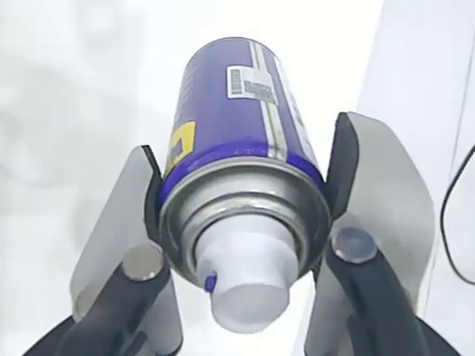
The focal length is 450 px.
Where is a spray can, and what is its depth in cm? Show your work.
Location: (243, 206)
Endpoints: (160, 213), (314, 158)
Size in the image = √((314 − 160)² + (213 − 158)²) = 164 px
Real size ≈ 3.8 cm
Depth = focal length × real size / size in the image = 450 × 3.8 / 164 = 10.4 cm
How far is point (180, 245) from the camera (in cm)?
10.5
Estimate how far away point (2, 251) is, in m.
0.337
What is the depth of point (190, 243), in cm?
10.3
